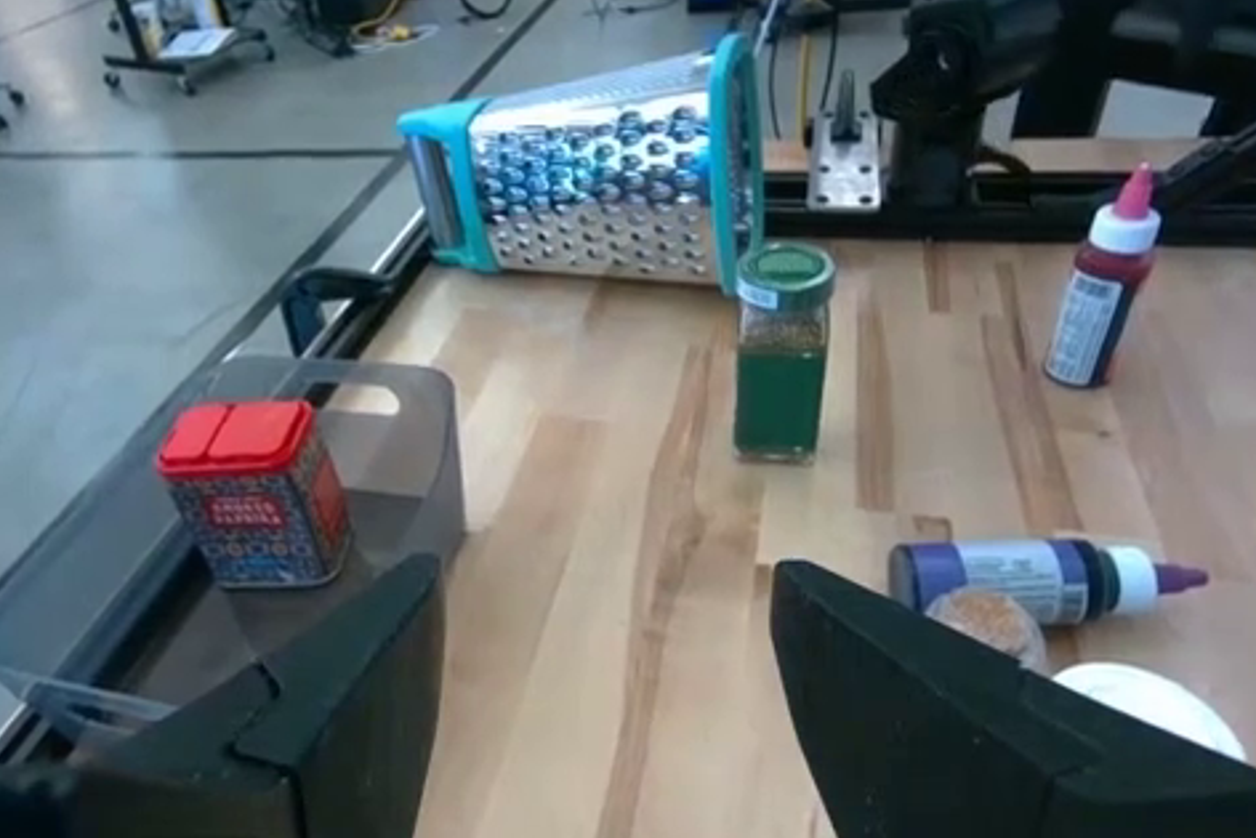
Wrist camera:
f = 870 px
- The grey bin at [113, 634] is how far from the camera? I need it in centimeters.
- 38.2 cm
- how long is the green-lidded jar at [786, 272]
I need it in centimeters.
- 10.9 cm
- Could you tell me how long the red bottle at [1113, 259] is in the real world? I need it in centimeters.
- 11.5 cm
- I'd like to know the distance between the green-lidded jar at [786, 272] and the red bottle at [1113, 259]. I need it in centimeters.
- 17.6 cm
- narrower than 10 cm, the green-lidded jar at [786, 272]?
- yes
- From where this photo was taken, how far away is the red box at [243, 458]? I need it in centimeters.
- 37.4 cm
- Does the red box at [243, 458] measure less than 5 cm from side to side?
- no
